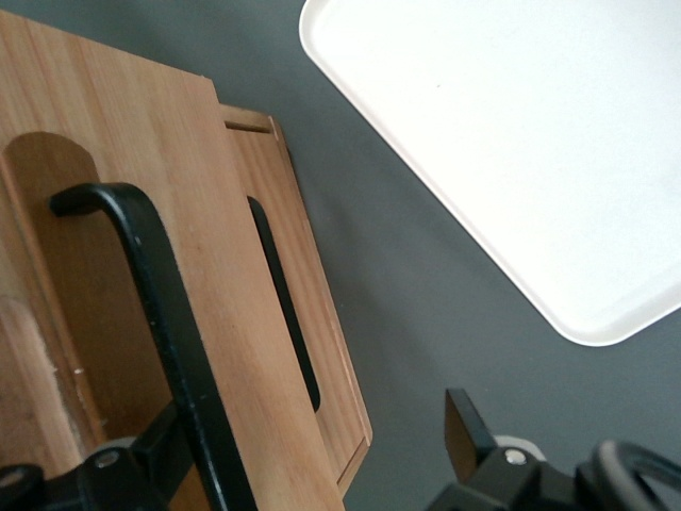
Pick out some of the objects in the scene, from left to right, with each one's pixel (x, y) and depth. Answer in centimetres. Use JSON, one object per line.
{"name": "wooden drawer box", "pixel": [80, 368], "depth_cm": 13.5}
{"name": "white plastic tray", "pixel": [551, 131], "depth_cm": 31.4}

